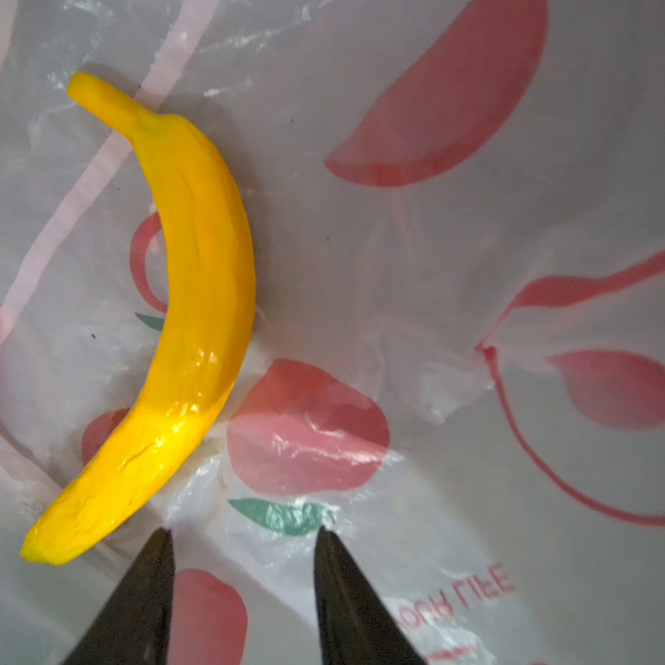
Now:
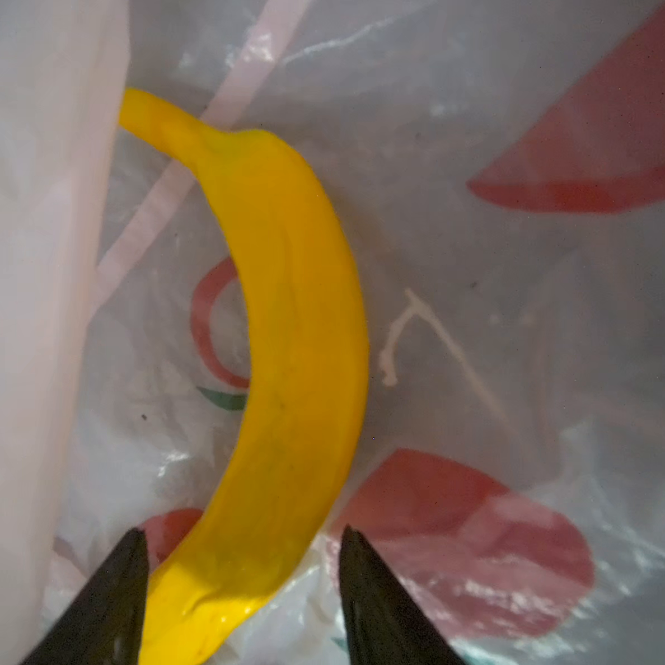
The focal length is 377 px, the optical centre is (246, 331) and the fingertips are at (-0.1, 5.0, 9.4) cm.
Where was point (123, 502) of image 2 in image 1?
[77, 406]
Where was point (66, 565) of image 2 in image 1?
[28, 463]
